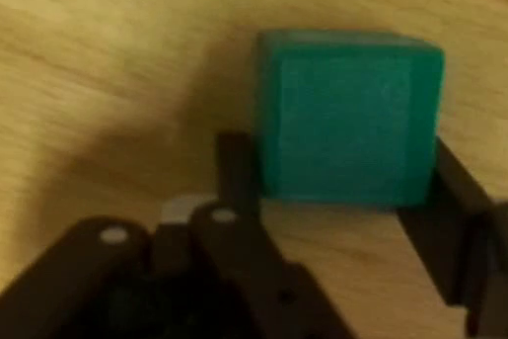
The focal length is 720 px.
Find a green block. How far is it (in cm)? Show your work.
Pixel: (349, 84)
Edge pixels: (258, 111), (436, 123)
Size in the image = √((436 − 258)² + (123 − 111)²) = 178 px
Physical size ≈ 3.5 cm
Depth = focal length × physical size / size in the image = 720 × 3.5 / 178 = 14.2 cm
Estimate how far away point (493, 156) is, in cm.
17.1
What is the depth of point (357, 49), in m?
0.139
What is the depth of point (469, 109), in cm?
16.8
